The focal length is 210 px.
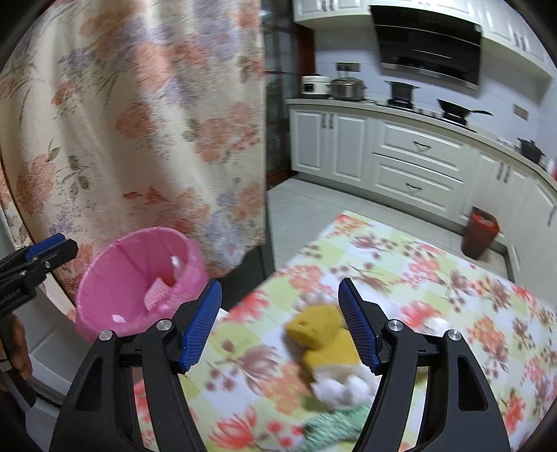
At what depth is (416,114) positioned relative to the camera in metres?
1.04

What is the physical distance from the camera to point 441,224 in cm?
131.9

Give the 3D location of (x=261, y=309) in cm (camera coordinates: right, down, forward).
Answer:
(-2.7, 11.8, 30.2)

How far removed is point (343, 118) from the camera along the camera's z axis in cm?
141.9

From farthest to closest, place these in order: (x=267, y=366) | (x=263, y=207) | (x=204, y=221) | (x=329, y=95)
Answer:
1. (x=329, y=95)
2. (x=263, y=207)
3. (x=204, y=221)
4. (x=267, y=366)

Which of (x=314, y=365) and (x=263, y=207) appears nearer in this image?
(x=314, y=365)

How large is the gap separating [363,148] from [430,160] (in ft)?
1.69

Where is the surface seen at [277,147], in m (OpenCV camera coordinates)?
(-0.022, -0.817, 2.039)

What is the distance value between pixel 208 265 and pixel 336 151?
57.69 inches

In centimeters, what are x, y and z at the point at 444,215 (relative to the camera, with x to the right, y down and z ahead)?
(122.2, -10.4, 124.7)

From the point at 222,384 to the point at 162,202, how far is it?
13.50 inches

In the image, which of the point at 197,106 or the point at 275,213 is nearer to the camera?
the point at 197,106

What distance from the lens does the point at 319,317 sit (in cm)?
22.8

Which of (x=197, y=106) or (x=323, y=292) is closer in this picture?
(x=323, y=292)

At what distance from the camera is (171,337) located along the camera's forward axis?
68mm

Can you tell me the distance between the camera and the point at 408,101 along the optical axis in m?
1.19

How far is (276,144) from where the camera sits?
6.622 ft

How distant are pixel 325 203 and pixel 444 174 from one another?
3.153ft

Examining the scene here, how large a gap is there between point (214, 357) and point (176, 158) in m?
0.35

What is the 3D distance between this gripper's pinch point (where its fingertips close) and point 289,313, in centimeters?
18.5

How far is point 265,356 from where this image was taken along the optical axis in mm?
242

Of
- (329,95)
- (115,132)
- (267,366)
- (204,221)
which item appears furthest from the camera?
(329,95)

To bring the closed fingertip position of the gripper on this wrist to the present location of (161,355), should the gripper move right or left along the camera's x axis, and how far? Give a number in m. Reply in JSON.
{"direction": "left", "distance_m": 0.042}

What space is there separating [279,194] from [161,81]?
1604mm

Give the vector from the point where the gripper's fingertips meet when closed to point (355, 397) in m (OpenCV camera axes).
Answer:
(0.074, 0.131, 0.026)

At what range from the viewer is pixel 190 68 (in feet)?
1.04

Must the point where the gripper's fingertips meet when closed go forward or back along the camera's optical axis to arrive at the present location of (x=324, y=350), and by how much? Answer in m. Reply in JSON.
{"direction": "forward", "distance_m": 0.083}
